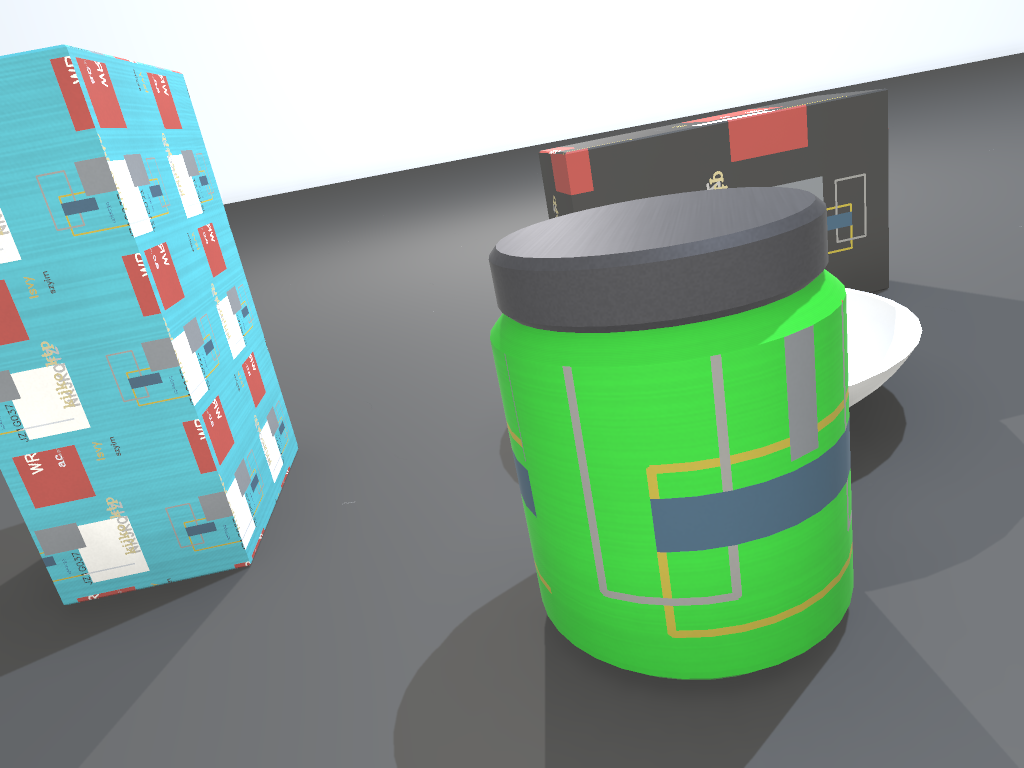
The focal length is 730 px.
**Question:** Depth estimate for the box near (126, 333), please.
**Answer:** 21.9 centimetres

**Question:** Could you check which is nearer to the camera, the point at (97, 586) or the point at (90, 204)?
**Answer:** The point at (90, 204)

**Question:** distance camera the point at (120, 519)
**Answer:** 23.8 centimetres

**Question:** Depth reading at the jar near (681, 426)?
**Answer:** 13.7 centimetres

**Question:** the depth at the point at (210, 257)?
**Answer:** 27.2 centimetres

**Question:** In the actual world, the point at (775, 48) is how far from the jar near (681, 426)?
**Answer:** 312.2 centimetres

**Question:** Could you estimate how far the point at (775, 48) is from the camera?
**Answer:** 280.7 centimetres

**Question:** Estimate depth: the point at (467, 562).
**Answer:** 22.7 centimetres

